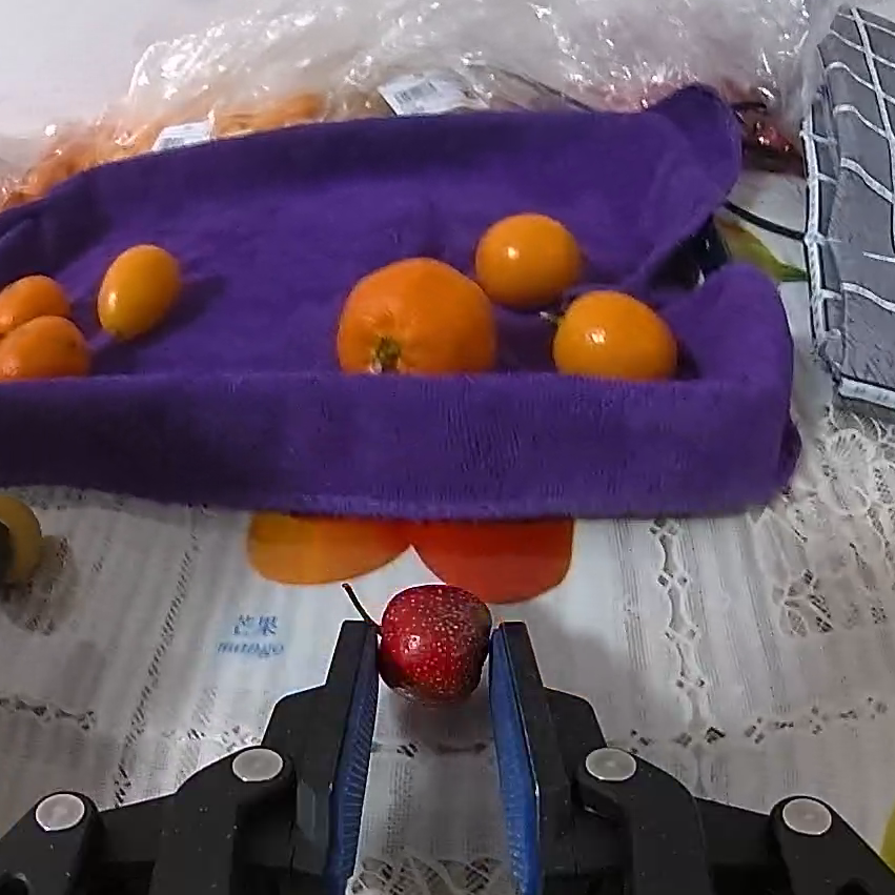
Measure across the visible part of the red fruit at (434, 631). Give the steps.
Physical span ≈ 2.2 cm
Edge pixels: (430, 705), (438, 584)
Span in pixels = sqrt((438 - 430)^2 + (705 - 584)^2) = 121 px
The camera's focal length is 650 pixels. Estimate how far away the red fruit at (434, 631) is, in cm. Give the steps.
Depth = focal length * physical span / span in pixels = 650 * 2.2 / 121 = 11.8 cm
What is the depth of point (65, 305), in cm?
23.7
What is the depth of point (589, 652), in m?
0.133
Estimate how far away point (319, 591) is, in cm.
15.3
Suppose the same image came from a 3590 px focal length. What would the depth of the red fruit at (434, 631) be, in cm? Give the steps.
Depth = focal length * physical span / span in pixels = 3590 * 2.2 / 121 = 65.3 cm
